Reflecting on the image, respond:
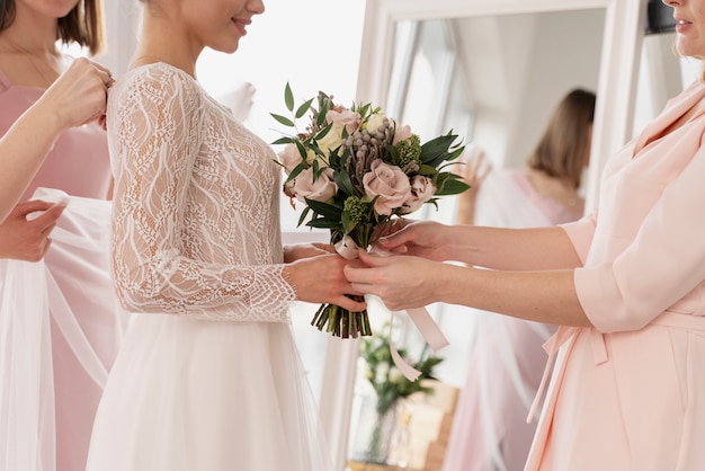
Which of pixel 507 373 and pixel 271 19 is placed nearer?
pixel 507 373

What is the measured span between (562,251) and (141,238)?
1.19 metres

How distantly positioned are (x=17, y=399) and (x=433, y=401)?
163 cm

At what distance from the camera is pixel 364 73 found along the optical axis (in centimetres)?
362

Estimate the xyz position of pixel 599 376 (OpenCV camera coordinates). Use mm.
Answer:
(562, 321, 1930)

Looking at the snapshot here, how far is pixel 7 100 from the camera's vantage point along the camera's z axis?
2467 millimetres

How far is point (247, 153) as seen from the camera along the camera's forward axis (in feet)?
6.54

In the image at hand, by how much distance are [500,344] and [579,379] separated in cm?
126

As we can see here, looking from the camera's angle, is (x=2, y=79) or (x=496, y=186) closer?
(x=2, y=79)

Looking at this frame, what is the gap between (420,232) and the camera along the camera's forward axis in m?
2.40

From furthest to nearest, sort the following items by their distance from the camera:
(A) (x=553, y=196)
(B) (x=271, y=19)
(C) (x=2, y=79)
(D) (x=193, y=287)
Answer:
(B) (x=271, y=19) → (A) (x=553, y=196) → (C) (x=2, y=79) → (D) (x=193, y=287)

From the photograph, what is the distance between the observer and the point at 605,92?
3.03 m

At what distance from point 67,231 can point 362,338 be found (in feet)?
4.57

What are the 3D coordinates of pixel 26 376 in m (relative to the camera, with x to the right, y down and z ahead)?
(-0.89, 0.39, 2.33)

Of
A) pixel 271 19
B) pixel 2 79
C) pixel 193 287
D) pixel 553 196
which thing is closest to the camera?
pixel 193 287

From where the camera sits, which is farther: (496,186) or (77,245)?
(496,186)

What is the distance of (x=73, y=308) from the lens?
8.34 feet

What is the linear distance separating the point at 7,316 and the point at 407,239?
1137 millimetres

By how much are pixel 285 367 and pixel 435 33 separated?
1.89 meters

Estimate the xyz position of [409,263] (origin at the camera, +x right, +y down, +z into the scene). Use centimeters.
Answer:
(13, 7, 200)

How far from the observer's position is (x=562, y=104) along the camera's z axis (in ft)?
10.3

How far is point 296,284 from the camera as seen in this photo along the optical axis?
75.3 inches

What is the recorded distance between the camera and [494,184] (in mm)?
3291
